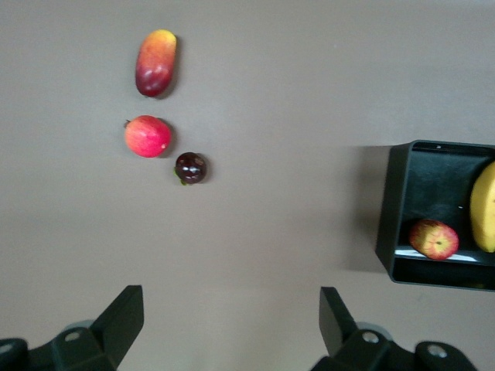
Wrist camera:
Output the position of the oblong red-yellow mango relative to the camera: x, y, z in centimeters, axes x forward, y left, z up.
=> [52.5, 16.6, 22.3]
